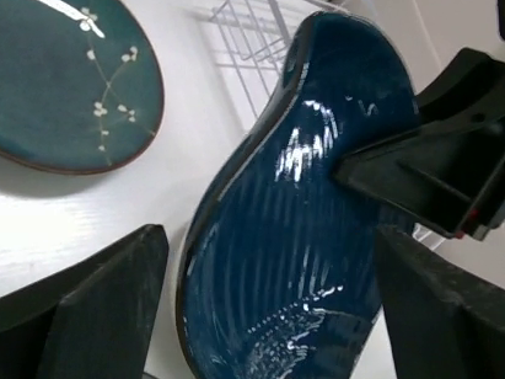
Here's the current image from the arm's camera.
1. Is it true that the teal plate at (x=15, y=41) is anywhere but the right half of the image?
yes
2. Which side edge, right or left, would the teal plate at (x=15, y=41) leave the frame through if it took the shortest horizontal path out?
left
